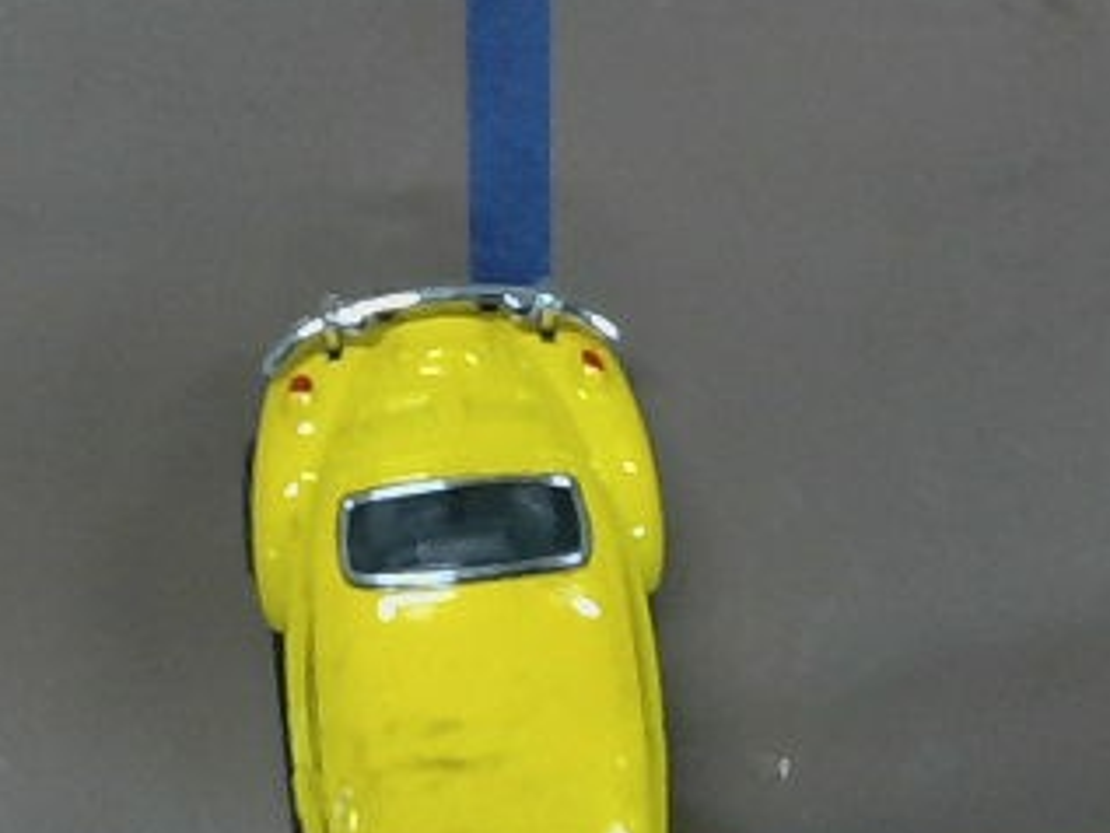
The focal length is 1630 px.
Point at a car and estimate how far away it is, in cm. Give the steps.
Position in the image: (453, 484)
Edge pixels: (288, 753), (664, 715)
Span in pixels = sqrt((664 - 288)**2 + (753 - 715)**2) = 378 px
Real span ~ 4.1 cm
Depth = focal length * real span / span in pixels = 1630 * 4.1 / 378 = 17.7 cm
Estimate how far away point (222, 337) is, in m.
0.198
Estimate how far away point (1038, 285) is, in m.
0.202
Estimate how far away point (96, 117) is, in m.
0.193
